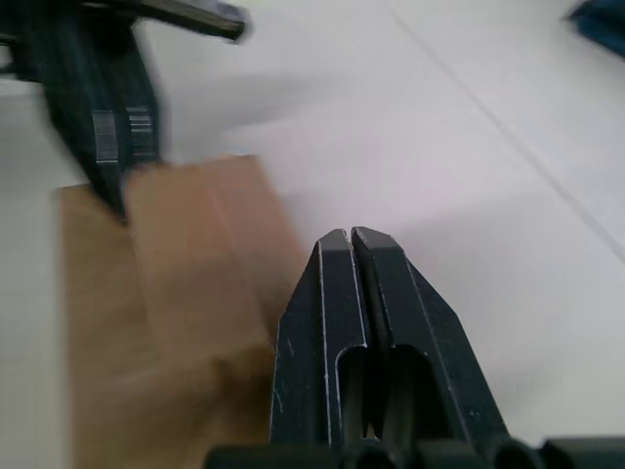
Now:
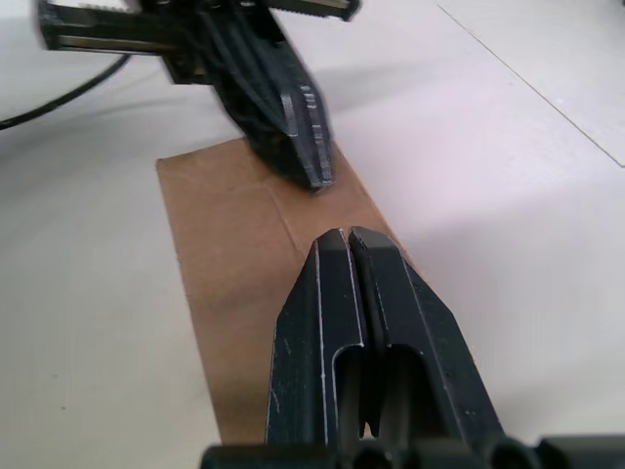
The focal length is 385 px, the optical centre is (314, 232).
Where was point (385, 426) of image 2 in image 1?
on the gripper
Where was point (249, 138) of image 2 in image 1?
moved
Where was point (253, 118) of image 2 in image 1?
moved
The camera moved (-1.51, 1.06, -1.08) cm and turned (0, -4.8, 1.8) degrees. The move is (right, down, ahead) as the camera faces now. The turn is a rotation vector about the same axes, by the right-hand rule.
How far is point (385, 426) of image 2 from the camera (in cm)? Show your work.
Same point in image 1: it moves with the camera, so can't triangulate
Estimated depth ≈ 6.3 cm
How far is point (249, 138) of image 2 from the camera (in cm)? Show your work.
Same point in image 1: it moved, so can't triangulate
Estimated depth ≈ 13.1 cm
